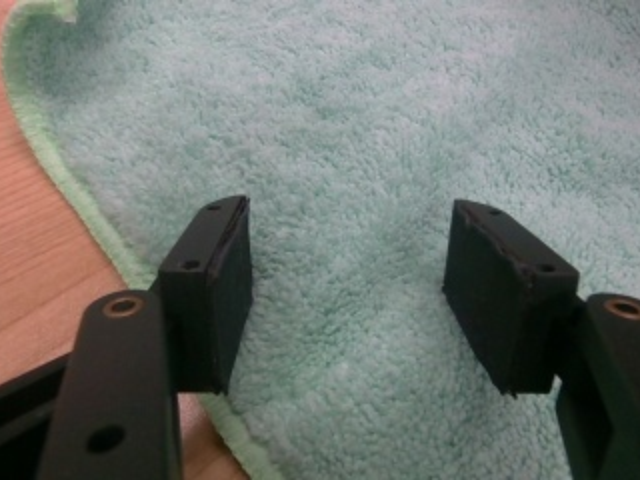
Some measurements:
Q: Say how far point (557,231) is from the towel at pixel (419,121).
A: Roughly 0.049 m in a straight line.
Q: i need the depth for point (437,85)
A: It's about 0.139 m away.
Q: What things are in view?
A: A green cloth, a wooden surface and two black gripper fingers.
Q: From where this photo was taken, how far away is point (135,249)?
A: It's 0.104 m away.
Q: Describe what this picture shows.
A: A robot gripper's two black fingers are open above a fluffy pale green cloth lying on a wooden surface.
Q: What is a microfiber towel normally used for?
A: It is used for wiping, drying and cleaning surfaces.
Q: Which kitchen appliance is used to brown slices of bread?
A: A toaster
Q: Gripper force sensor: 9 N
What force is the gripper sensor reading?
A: 9 N
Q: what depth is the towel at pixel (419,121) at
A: About 0.127 m from the camera.
